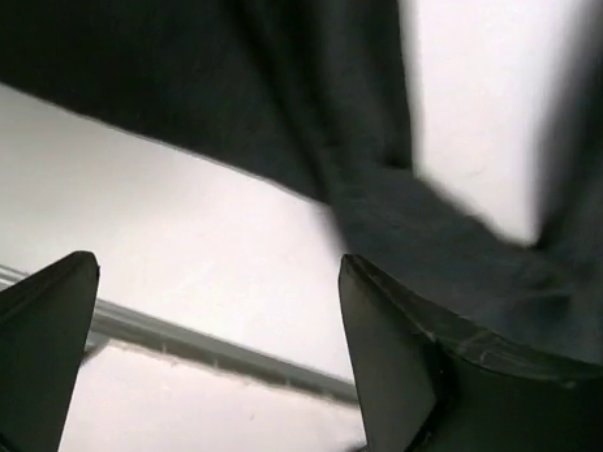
How should I move, left or right, to get my gripper in line with the dark fabric at pixel (153, 20)?
A. right B. left
B
The dark fabric at pixel (153, 20) is how far from the camera?
A. 9.8 cm B. 18.6 cm
B
